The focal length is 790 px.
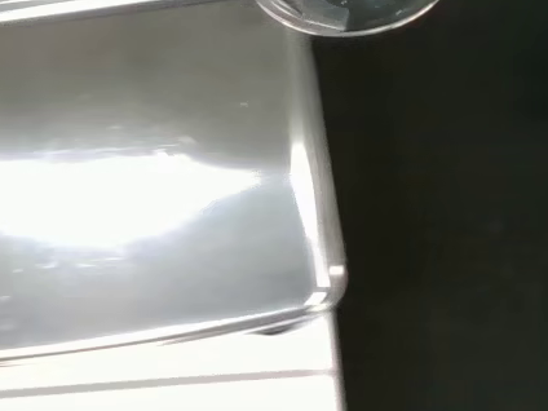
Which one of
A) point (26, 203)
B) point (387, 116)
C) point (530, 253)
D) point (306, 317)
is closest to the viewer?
point (306, 317)

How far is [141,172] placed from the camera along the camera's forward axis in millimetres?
270

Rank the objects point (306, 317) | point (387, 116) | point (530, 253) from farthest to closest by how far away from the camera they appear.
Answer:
1. point (387, 116)
2. point (530, 253)
3. point (306, 317)

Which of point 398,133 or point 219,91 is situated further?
point 398,133

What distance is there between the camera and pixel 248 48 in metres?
0.296

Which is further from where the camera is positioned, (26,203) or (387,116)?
(387,116)

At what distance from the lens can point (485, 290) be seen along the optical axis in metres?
0.296

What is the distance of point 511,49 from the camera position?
0.350m

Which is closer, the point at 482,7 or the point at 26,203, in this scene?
the point at 26,203

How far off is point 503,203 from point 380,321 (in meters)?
0.069

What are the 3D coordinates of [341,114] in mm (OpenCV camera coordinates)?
(29, -40, 344)

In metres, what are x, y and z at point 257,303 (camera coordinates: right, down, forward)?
(-0.005, 0.029, 0.234)

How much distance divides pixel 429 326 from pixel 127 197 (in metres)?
0.119

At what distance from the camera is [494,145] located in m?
0.326

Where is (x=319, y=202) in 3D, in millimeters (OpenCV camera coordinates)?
(15, -1, 252)

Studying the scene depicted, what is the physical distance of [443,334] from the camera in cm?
29.0

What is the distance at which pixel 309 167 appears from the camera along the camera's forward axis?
26.0cm

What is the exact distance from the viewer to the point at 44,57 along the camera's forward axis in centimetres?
30.9

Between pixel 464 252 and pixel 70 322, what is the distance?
15.0 centimetres

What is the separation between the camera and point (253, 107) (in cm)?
27.9

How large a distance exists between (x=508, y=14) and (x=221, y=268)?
0.647 ft

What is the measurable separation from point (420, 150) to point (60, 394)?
0.174 m
